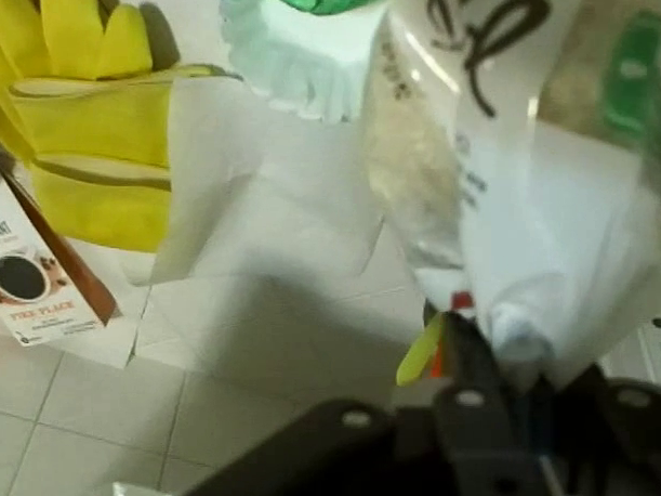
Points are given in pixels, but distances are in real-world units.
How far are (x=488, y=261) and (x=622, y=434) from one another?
1.53 inches

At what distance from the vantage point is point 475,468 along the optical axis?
10.0cm

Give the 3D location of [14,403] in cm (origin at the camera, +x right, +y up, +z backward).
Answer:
(-26.6, -13.2, -67.4)

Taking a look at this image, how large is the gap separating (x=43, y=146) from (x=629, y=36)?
1.531ft

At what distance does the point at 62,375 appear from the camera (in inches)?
27.93

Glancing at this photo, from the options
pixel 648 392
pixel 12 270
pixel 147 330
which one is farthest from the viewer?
pixel 147 330

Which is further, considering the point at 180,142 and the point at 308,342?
the point at 308,342

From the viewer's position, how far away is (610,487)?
0.375ft

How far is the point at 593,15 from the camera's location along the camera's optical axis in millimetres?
131

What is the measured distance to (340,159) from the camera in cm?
55.5

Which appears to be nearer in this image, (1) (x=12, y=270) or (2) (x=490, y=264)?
(2) (x=490, y=264)

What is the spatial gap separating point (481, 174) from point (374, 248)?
476 mm

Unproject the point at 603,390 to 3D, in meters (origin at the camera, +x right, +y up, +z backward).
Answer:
(0.045, -0.024, -0.129)

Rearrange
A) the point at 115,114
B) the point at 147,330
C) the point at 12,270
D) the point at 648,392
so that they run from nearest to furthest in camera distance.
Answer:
the point at 648,392
the point at 115,114
the point at 12,270
the point at 147,330

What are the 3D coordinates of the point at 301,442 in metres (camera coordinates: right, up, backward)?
(-0.004, -0.028, -0.114)

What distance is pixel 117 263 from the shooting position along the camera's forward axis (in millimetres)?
658

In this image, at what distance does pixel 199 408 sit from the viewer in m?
0.734

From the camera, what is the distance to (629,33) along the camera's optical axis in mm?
131

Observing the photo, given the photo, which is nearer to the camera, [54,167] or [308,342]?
[54,167]

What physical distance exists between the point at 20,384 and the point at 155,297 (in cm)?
13.8

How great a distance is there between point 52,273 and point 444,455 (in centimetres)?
58.4

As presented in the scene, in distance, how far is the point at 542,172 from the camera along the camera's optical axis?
13.1 centimetres

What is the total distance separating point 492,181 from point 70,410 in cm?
62.4
